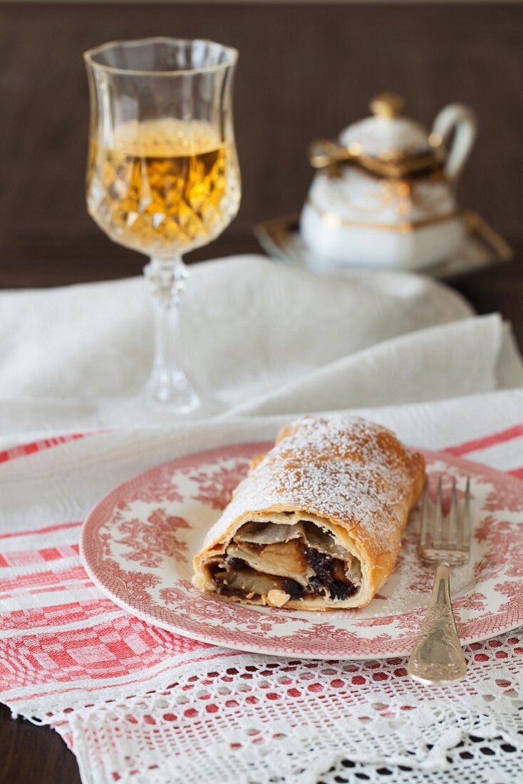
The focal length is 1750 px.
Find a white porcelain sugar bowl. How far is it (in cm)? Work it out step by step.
Pixel: (388, 189)
Edge pixels: (318, 263), (468, 109)
Span in pixels = sqrt((468 - 318)^2 + (263 - 109)^2) = 215 px
True span: about 12.2 cm
Distance from the camera = focal length * true span / span in pixels = 1750 * 12.2 / 215 = 99.3 cm
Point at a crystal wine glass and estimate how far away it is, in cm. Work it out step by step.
Pixel: (162, 169)
Edge pixels: (159, 38), (169, 410)
Span in pixels = sqrt((169 - 159)^2 + (410 - 38)^2) = 372 px
True span: about 17.5 cm
Distance from the camera = focal length * true span / span in pixels = 1750 * 17.5 / 372 = 82.3 cm
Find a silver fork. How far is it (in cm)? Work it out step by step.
Pixel: (439, 616)
Edge pixels: (436, 683), (454, 478)
Span in pixels = sqrt((454 - 436)^2 + (683 - 478)^2) = 206 px
True span: about 7.6 cm
Distance from the camera = focal length * true span / span in pixels = 1750 * 7.6 / 206 = 64.6 cm
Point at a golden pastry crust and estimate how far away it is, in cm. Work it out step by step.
Pixel: (327, 498)
Edge pixels: (194, 561), (421, 457)
Span in pixels = sqrt((421 - 194)^2 + (561 - 457)^2) = 250 px
True span: about 9.7 cm
Distance from the camera = focal length * true span / span in pixels = 1750 * 9.7 / 250 = 67.9 cm
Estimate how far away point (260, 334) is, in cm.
92.1
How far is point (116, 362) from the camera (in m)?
0.892
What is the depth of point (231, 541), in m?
0.668
